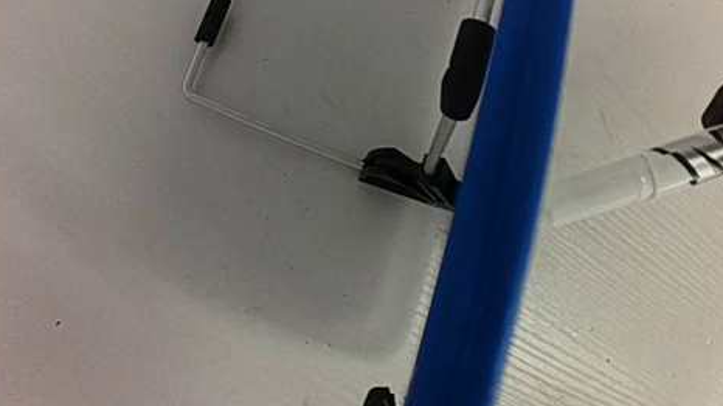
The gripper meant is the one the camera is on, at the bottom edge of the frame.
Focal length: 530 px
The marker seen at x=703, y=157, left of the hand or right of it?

Right

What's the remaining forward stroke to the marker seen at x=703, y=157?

2.1 centimetres

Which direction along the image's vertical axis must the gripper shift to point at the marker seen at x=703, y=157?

Up

